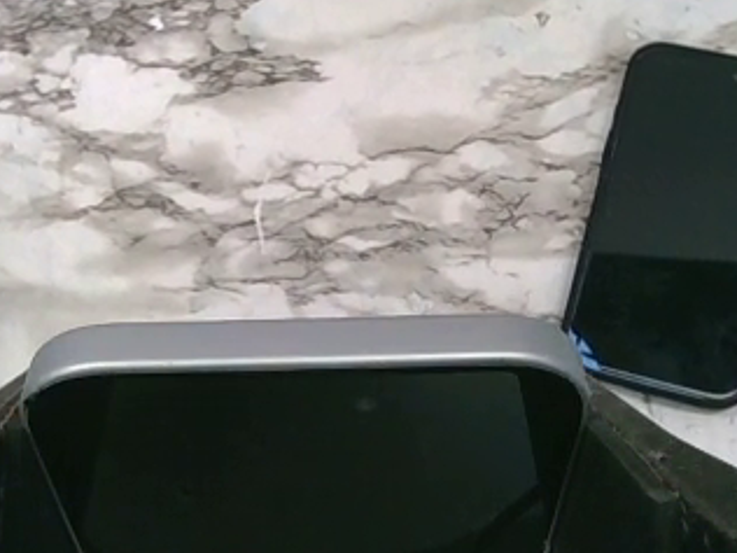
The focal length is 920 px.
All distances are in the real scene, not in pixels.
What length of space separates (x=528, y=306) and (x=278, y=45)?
0.563 ft

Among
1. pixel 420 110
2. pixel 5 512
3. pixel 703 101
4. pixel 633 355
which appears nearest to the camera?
pixel 5 512

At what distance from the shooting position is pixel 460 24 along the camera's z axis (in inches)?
16.74

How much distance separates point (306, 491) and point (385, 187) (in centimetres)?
29.1

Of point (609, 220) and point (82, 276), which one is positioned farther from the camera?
point (82, 276)

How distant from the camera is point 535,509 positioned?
129 millimetres

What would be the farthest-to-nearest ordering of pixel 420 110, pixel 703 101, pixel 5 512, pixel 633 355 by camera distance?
pixel 420 110 > pixel 703 101 > pixel 633 355 > pixel 5 512

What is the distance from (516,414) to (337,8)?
1.162 ft

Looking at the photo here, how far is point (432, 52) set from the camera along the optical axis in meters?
0.42

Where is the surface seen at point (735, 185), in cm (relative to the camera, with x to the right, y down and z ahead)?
(15.0, -3.7, 37.7)

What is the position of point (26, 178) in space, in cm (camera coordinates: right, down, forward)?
(-16.2, -4.6, 42.8)

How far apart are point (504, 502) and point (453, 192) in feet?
0.93

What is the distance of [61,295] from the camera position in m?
0.41

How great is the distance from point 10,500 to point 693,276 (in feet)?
1.03

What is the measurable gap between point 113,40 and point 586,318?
26.2cm

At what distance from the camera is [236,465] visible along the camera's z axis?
0.12m

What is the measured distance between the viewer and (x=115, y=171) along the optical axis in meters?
0.42

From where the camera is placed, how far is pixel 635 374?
0.36 m

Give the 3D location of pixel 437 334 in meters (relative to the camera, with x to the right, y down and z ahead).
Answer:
(0.008, 0.007, 0.109)

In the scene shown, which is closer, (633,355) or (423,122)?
(633,355)

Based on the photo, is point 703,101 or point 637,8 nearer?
point 703,101

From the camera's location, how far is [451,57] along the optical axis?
16.57 inches

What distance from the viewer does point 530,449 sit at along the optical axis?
0.12 metres
